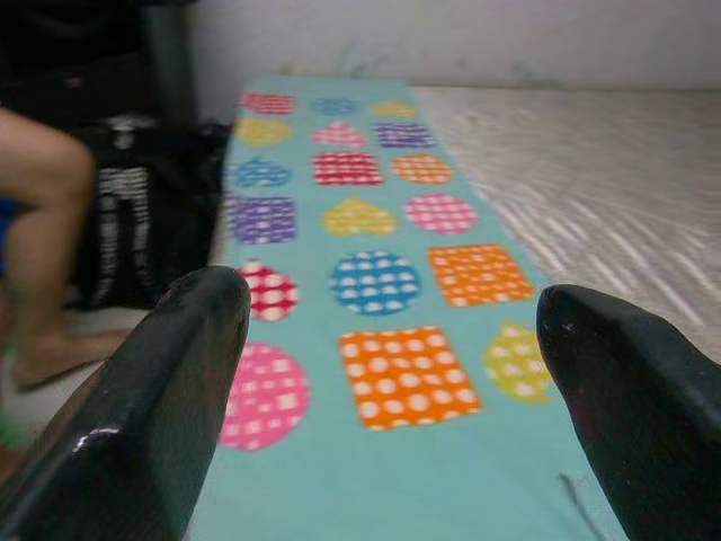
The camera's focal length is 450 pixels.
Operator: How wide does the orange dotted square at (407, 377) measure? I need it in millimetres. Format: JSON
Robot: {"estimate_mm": 136}
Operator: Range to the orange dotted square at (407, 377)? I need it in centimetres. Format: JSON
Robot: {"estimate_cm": 53.0}
